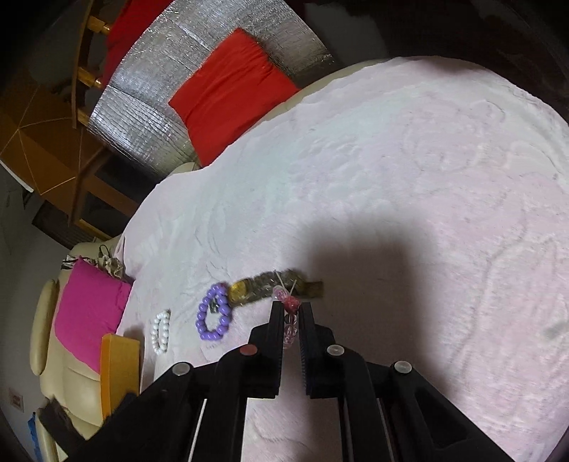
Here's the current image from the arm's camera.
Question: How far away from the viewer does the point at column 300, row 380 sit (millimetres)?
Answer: The camera is 126 millimetres from the point at column 300, row 380.

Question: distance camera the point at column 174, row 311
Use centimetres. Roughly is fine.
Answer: It's about 26 centimetres away.

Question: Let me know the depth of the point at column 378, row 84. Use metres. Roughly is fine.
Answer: Its depth is about 0.22 metres.

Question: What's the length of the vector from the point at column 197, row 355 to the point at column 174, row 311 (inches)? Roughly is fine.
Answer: 4 inches

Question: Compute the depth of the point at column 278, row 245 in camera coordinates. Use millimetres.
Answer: I'd say 194 millimetres.

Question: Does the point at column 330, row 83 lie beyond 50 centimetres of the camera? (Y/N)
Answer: N.

